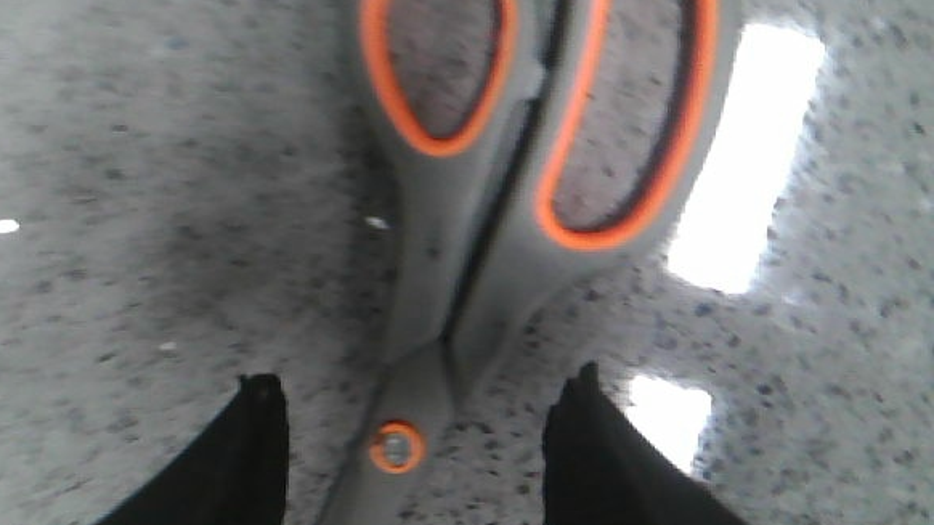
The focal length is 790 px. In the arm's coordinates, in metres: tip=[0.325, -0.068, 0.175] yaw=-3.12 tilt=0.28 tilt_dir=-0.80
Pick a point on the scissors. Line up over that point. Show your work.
Scissors: pixel (487, 244)
Where the gripper would land: (458, 336)
Offset right in the image ~ 0.004 m
Offset up in the image ~ 0.020 m
Image right, in the arm's axes = (cos(yaw), sin(yaw)) = (cos(-3.12), sin(-3.12)) = (-1.000, -0.022)
Image up, in the arm's axes = (-sin(yaw), cos(yaw)) = (0.022, -1.000)
Move = offset right * image right + offset up * image up = 0.004 * (-1.000, -0.022) + 0.020 * (0.022, -1.000) = (-0.004, -0.020) m
Goal = tip + move = (0.325, -0.068) + (-0.004, -0.020) = (0.321, -0.088) m
Length of the move = sqrt((-0.004)**2 + (-0.020)**2) = 0.02040 m
Lined up already (within 0.02 m)? 0.02040 >= 0.02, so no
